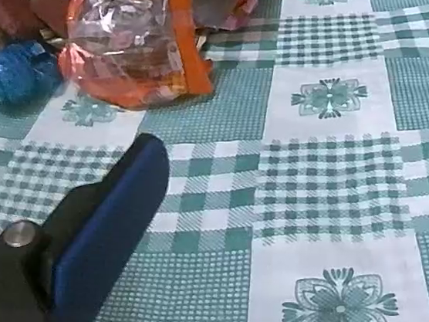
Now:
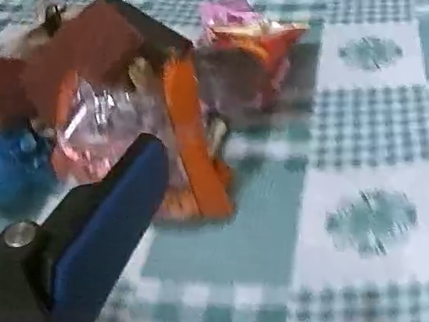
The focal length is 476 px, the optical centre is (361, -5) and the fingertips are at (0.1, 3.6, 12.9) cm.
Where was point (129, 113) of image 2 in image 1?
[130, 13]
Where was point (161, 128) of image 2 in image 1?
[158, 17]
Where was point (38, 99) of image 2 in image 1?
[47, 17]
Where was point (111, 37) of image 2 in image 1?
out of view
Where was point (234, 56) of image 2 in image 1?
out of view
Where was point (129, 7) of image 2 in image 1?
out of view
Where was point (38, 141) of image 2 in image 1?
[47, 49]
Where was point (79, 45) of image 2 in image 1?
out of view
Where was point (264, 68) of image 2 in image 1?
out of view
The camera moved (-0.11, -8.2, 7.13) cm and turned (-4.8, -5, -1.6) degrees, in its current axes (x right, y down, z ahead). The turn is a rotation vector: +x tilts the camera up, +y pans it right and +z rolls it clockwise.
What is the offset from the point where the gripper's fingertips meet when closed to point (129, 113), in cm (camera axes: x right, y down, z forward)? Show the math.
In image 1: (130, 13)
Lens distortion: too large to triangulate
Depth ≈ 22.9 cm
Right of the camera ≈ -12.5 cm
Down from the camera ≈ 6.4 cm
Offset = (right, down, depth) - fingertips = (-12.5, 6.4, 22.9) - (0.1, 3.6, 12.9) = (-12.6, 2.8, 10.0) cm
Would closing now pinch that exact spot? no
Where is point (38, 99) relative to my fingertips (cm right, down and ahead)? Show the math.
In image 1: (47, 17)
Lens distortion: too large to triangulate
Depth ≈ 23.9 cm
Right of the camera ≈ -20.0 cm
Down from the camera ≈ 6.5 cm
Offset = (right, down, depth) - fingertips = (-20.0, 6.5, 23.9) - (0.1, 3.6, 12.9) = (-20.1, 2.9, 11.0) cm
Would closing now pinch that exact spot? no
